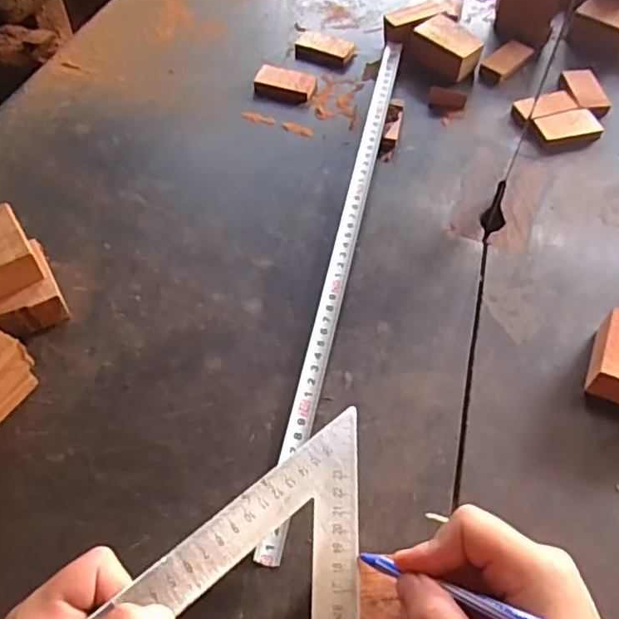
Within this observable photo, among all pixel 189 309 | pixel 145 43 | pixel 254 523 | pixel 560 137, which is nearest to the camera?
pixel 254 523

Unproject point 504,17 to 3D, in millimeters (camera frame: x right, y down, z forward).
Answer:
(200, -299, 648)

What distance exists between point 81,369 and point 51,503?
0.303 ft

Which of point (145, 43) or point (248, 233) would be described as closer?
point (248, 233)

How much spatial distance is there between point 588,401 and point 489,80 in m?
0.343

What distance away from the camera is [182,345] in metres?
0.435

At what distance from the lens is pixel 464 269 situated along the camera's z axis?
0.476 m

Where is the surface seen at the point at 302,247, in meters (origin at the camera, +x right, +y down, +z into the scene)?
(-0.006, -0.049, 0.485)

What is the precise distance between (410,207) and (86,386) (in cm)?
28.8

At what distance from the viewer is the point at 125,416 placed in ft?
1.322

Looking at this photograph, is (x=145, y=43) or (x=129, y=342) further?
(x=145, y=43)

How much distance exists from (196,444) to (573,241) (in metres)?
0.331

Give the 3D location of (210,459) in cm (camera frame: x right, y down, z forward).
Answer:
(-6.2, 9.4, 38.9)

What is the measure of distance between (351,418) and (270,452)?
0.058m

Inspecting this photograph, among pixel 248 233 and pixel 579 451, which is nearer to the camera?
pixel 579 451

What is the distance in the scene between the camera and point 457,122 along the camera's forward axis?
57.5 centimetres

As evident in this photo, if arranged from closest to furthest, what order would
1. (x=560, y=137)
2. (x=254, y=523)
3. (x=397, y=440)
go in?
(x=254, y=523)
(x=397, y=440)
(x=560, y=137)

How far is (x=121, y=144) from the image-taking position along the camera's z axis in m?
0.548

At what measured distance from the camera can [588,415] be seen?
412 mm

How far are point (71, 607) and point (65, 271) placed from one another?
0.264m

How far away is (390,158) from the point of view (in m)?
0.548

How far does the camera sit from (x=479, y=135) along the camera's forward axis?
566mm

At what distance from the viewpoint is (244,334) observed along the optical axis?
0.441 m
